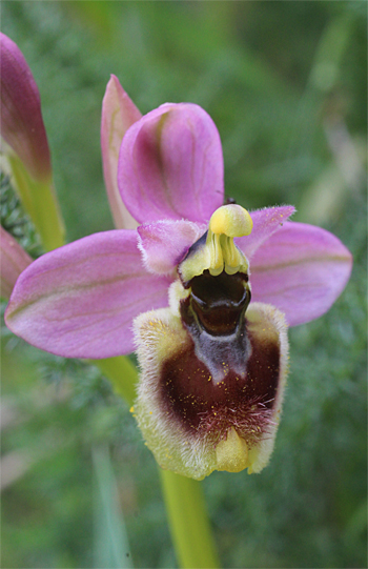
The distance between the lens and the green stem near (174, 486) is 6.6 cm.
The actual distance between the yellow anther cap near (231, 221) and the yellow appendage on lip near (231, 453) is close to 1.6 cm.
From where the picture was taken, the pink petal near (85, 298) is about 5.9 cm away.
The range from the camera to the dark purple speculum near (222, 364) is 5.6 cm.
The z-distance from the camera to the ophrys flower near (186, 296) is 5.9 cm.
